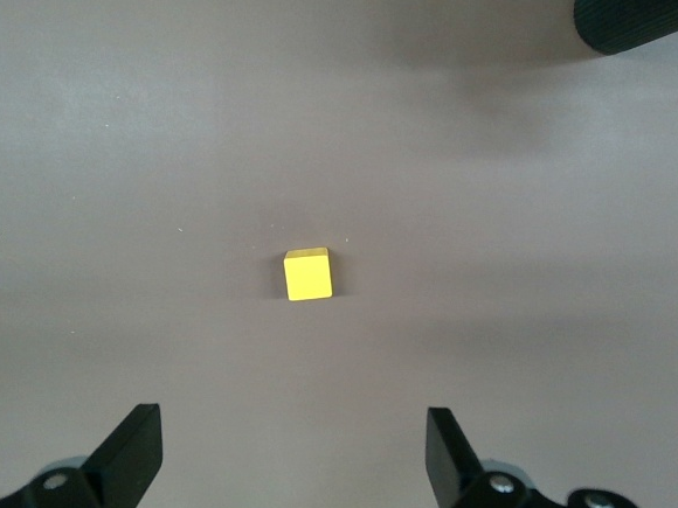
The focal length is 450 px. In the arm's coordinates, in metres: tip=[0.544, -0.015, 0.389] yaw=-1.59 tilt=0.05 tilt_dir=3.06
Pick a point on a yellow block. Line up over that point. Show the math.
Yellow block: pixel (308, 264)
Going straight down, the gripper lands at: (315, 258)
Error right in the image ~ -0.009 m
Error up in the image ~ -0.007 m
Image right, in the arm's axes = (cos(yaw), sin(yaw)) = (cos(-1.59), sin(-1.59)) = (-0.019, -1.000)
Image up, in the arm's axes = (-sin(yaw), cos(yaw)) = (1.000, -0.019)
Move = error right * image right + error up * image up = -0.009 * (-0.019, -1.000) + (-0.007) * (1.000, -0.019) = (-0.007, 0.009) m
New position = tip + move = (0.544, -0.015) + (-0.007, 0.009) = (0.537, -0.006) m
Length of the move = sqrt((-0.007)**2 + 0.009**2) = 0.011 m
Lined up already (within 0.02 m)? 0.011 < 0.02, so yes
